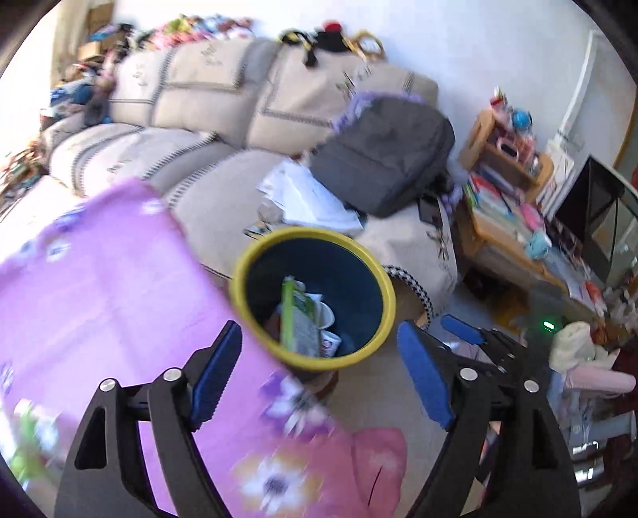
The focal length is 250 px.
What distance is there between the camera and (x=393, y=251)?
0.524 m

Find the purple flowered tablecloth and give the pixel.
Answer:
[100, 287]

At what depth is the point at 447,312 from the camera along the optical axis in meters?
1.223

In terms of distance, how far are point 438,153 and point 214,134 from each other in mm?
991

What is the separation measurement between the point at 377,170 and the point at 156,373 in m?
0.652

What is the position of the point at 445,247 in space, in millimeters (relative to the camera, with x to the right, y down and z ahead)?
(344, -40, 592)

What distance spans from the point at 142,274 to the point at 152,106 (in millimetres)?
1517

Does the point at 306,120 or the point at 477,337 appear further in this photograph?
the point at 306,120

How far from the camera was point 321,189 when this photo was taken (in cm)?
71.0

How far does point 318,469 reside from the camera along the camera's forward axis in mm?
154

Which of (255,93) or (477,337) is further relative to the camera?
(255,93)

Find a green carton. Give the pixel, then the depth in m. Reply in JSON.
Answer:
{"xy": [297, 323], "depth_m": 0.392}

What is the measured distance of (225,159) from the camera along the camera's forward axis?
87.9 cm

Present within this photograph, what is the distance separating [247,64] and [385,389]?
1603mm

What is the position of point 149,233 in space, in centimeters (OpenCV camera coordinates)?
(-22.3, -3.9, 27.2)

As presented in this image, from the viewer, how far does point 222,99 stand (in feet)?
3.134

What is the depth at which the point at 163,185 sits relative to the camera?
28.46 inches

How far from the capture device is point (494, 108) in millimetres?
718

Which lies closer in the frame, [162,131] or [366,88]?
[366,88]
